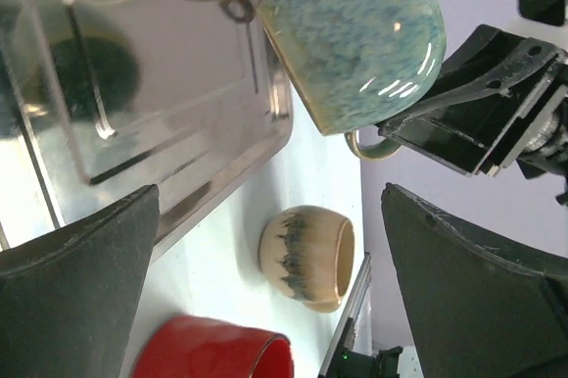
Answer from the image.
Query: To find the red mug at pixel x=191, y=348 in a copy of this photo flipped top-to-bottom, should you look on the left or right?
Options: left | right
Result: left
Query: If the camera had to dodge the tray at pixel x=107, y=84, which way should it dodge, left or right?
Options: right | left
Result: right
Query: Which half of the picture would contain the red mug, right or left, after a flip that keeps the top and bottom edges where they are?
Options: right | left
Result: right
